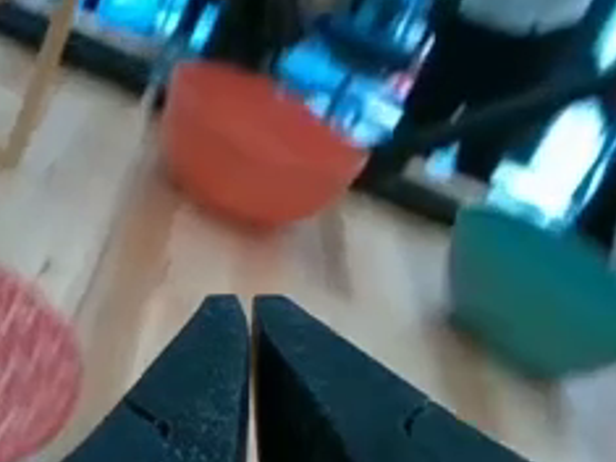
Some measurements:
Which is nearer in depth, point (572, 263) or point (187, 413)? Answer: point (187, 413)
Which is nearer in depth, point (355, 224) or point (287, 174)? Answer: point (287, 174)
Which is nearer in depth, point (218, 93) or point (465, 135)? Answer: point (218, 93)
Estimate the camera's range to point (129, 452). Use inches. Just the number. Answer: 2.5
